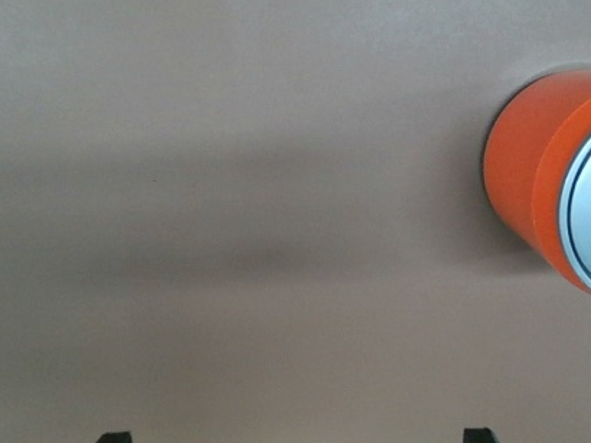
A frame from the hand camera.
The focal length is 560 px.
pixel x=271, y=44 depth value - 56.9 cm.
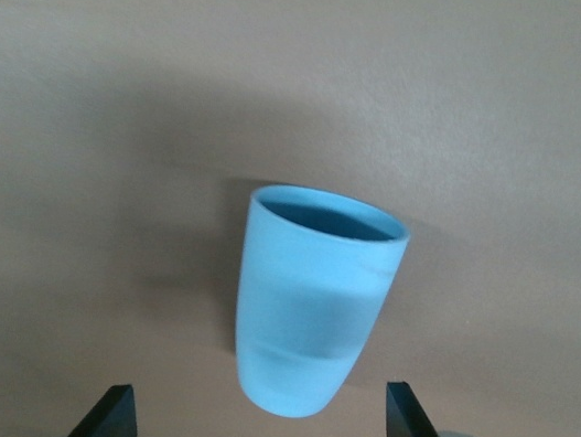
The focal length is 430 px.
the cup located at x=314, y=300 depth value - 18.1 cm.
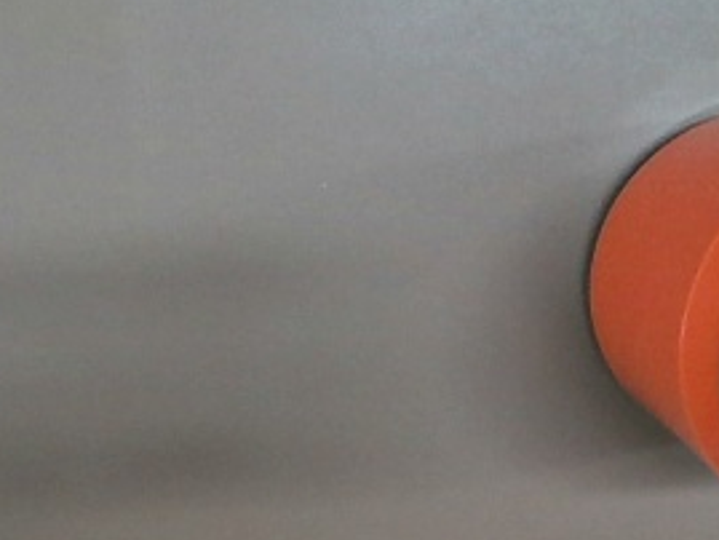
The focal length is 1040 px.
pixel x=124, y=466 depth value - 61.2 cm.
